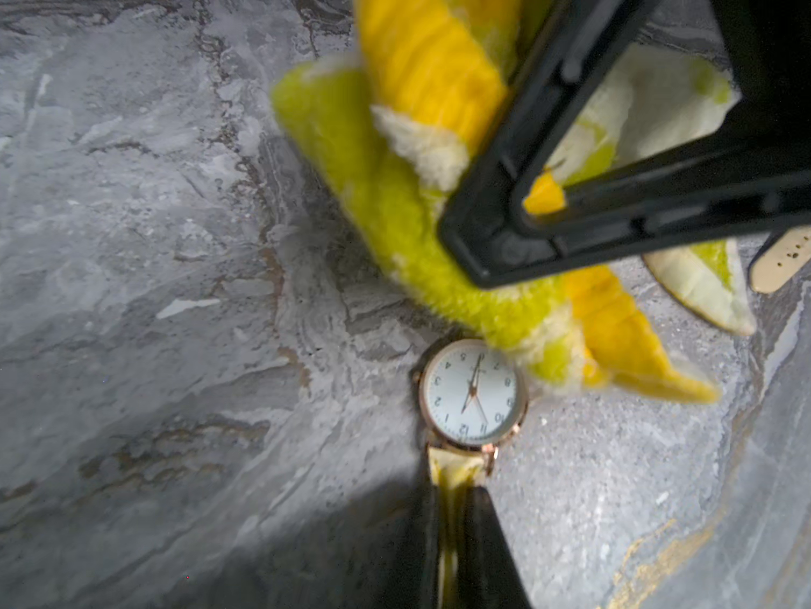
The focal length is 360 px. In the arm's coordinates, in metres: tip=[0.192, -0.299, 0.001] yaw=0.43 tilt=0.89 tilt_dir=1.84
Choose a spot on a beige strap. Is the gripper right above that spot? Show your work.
Beige strap: at (799, 243)
Where the gripper would land: (457, 509)
Gap right in the picture ≈ 0.148 m
Gap up in the picture ≈ 0.092 m
Picture right, in the arm's axes = (cos(yaw), sin(yaw)) = (cos(0.43), sin(0.43)) = (0.909, 0.417)
Picture up, in the arm's axes = (-sin(yaw), cos(yaw)) = (-0.417, 0.909)
Move = gap right × picture right + gap up × picture up = 0.148 × (0.909, 0.417) + 0.092 × (-0.417, 0.909) = (0.096, 0.145) m
Goal = tip + move = (0.192, -0.299) + (0.096, 0.145) = (0.288, -0.154) m
Distance to move = √(0.096² + 0.145²) = 0.174 m
Lined up (within 0.02 m)? 0.174 ≥ 0.02, so no
